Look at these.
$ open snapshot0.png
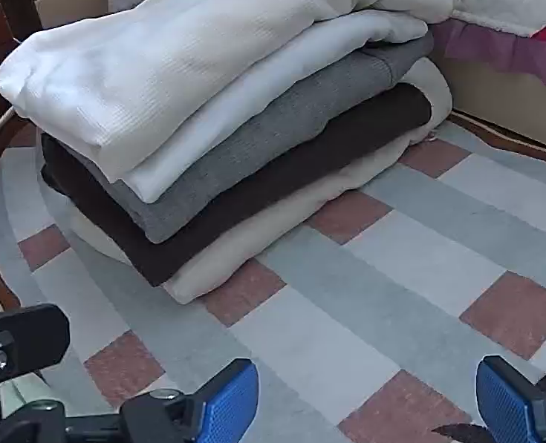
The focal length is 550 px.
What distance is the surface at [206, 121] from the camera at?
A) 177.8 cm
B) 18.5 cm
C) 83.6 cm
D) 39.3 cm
D)
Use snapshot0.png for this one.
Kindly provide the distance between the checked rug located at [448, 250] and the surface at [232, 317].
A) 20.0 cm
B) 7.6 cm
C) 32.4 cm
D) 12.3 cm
A)
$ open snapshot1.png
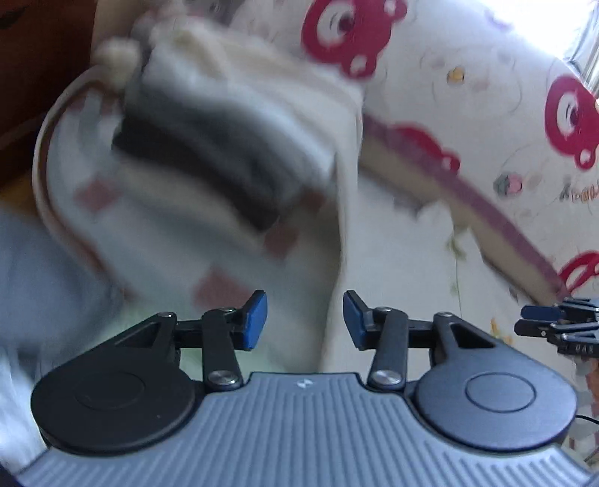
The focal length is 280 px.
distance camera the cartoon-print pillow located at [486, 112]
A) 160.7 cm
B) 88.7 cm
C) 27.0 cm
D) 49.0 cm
D)
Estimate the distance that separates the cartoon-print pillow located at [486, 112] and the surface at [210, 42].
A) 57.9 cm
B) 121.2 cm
A)
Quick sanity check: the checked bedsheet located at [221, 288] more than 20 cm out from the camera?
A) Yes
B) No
A)
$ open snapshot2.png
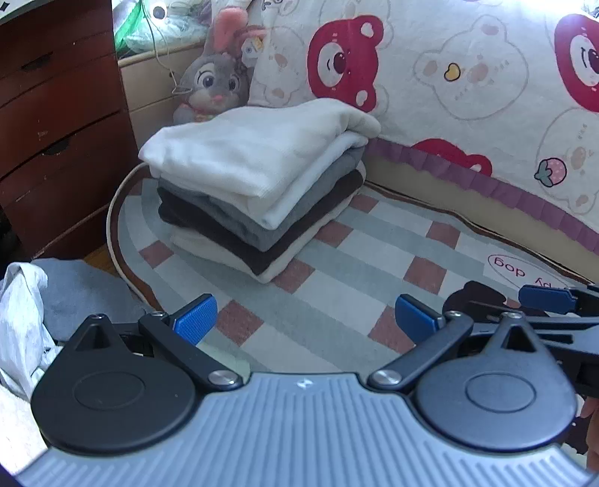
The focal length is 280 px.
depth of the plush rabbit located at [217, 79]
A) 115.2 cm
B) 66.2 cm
B)
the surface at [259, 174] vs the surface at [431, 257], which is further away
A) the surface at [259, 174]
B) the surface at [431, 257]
B)
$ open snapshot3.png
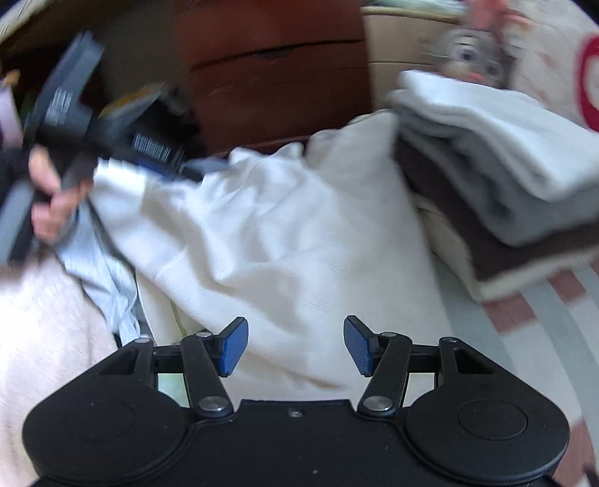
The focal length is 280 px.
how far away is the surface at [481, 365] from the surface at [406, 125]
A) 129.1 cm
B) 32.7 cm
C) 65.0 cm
B)
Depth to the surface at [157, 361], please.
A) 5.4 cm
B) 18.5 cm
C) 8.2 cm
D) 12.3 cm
C)
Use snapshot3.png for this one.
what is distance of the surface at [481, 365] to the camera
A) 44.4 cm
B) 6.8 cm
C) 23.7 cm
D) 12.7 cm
B)
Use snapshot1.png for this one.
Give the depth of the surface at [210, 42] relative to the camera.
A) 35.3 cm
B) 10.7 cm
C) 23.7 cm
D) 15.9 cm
C)
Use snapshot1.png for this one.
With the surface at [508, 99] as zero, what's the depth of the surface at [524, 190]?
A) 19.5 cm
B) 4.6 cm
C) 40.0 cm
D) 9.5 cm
D)
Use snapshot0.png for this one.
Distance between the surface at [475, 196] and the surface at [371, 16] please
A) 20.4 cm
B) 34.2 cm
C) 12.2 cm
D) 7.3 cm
A)
